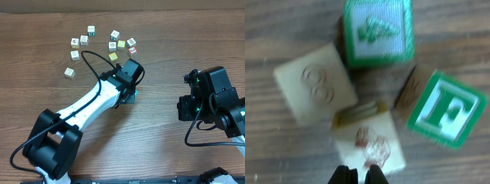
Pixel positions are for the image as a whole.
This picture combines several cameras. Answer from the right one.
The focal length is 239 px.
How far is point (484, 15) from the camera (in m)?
0.13
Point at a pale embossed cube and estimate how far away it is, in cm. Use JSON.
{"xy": [316, 83], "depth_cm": 10.8}
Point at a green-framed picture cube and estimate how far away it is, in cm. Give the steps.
Pixel: (378, 28)
Opposite edges: (343, 34), (413, 26)
Apparent span = √((413 − 343)² + (34 − 26)²) = 70 px
Real span ≈ 3.1 cm
Depth = focal length × real span ÷ apparent span = 239 × 3.1 ÷ 70 = 10.6 cm
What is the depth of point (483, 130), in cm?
14.4
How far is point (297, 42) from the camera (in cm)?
13.5
